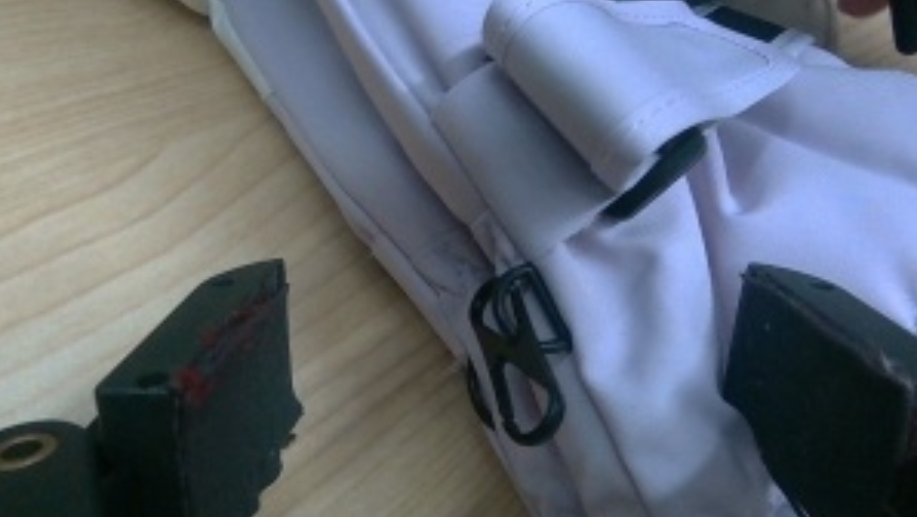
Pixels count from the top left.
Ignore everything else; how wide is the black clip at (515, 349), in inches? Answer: 0.5 inches
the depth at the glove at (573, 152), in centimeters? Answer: 8.9 centimeters
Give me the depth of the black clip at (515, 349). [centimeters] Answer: 9.1 centimeters
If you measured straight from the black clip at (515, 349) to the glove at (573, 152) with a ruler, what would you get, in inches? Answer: 1.1 inches
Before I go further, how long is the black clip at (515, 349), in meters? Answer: 0.022 meters
